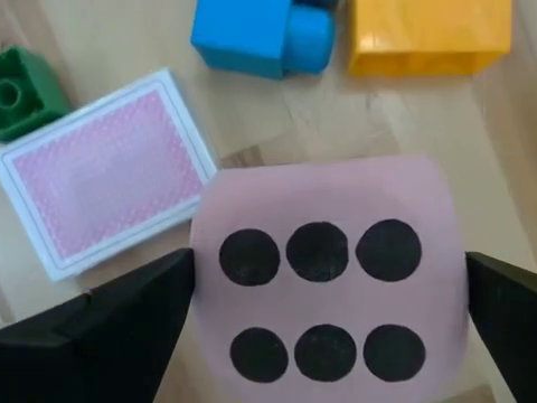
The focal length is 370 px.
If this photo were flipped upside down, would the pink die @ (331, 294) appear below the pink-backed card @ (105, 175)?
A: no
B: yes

A

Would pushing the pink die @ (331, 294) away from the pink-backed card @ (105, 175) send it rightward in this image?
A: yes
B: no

A

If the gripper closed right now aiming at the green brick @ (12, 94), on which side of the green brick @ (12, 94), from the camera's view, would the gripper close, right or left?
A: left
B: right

B

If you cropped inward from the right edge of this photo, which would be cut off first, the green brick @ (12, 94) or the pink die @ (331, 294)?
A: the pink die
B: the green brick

A

